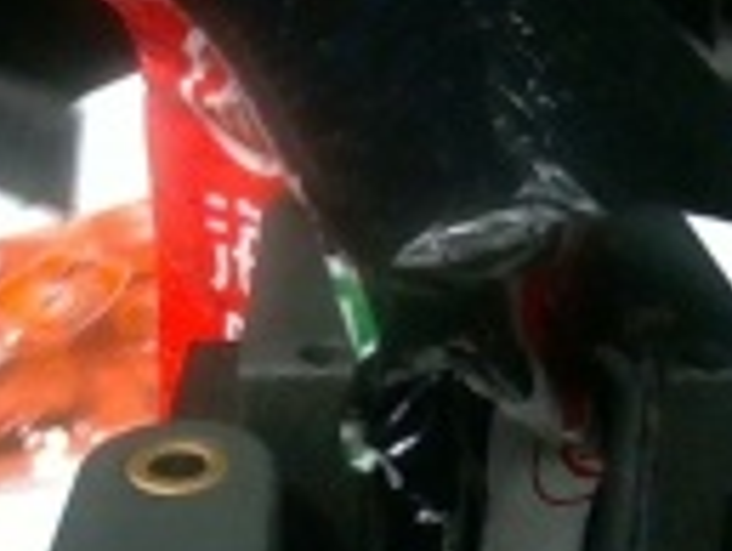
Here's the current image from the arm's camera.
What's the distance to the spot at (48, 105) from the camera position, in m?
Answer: The depth is 0.256 m.
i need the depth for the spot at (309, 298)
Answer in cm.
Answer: Around 8.7 cm.
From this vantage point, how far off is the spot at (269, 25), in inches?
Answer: Somewhere near 3.7 in.
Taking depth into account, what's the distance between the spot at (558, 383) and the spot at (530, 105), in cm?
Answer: Roughly 1.9 cm.
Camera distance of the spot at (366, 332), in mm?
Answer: The spot at (366, 332) sits about 83 mm away.
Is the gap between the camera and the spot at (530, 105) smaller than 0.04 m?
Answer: No.
